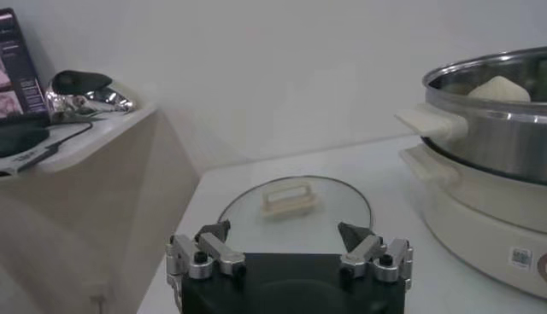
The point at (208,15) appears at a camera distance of 611 millimeters.
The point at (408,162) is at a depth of 362 millimeters.
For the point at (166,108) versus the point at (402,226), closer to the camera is the point at (402,226).
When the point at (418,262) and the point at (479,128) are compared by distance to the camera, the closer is the point at (479,128).
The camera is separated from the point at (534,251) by 279 millimeters.
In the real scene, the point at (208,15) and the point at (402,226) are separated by 571 millimeters, point to point.
